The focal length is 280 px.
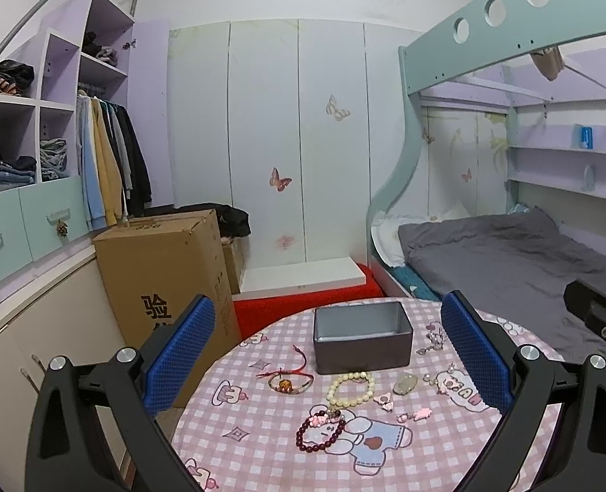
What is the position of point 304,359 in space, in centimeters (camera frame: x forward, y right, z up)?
(43.4, 0.0, -18.4)

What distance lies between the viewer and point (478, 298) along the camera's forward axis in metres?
0.861

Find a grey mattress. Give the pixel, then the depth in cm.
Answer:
(510, 254), 109.1 cm

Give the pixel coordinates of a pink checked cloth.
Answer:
(281, 473)

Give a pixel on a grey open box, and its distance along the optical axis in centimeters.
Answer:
[362,344], 37.4 centimeters

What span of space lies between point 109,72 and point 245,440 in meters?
1.636

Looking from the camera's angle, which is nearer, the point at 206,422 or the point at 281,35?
the point at 206,422

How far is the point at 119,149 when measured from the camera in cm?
108.7

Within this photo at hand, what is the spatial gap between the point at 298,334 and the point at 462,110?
175.2 centimetres

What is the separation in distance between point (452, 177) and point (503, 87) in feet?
2.272

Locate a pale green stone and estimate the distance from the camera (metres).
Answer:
(406, 384), 0.344 metres

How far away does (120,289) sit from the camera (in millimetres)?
889

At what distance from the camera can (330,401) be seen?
34.1 centimetres

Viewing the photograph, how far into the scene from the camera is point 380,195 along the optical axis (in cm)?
159.2

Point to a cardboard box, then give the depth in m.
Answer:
[167,272], 0.879 m

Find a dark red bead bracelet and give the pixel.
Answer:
(320, 433)

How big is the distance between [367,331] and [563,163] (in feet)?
5.602

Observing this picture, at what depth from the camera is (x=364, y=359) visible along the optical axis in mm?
383

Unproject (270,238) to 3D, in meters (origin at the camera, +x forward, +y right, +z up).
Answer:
(1.631, -0.186, 0.040)

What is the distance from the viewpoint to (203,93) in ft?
4.377

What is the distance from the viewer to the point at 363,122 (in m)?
1.469

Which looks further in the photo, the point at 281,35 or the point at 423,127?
the point at 423,127

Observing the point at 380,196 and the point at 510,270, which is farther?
the point at 380,196
